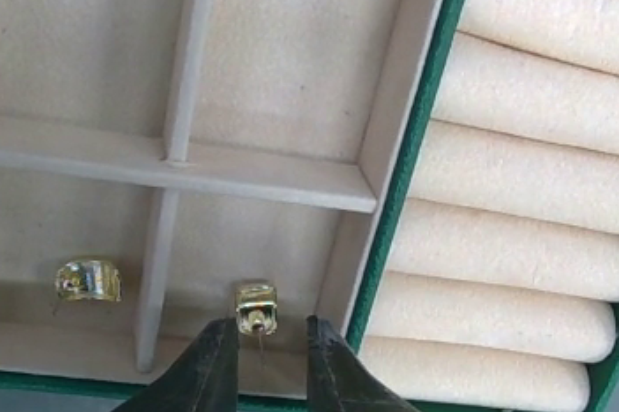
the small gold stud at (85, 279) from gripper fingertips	0.042 m
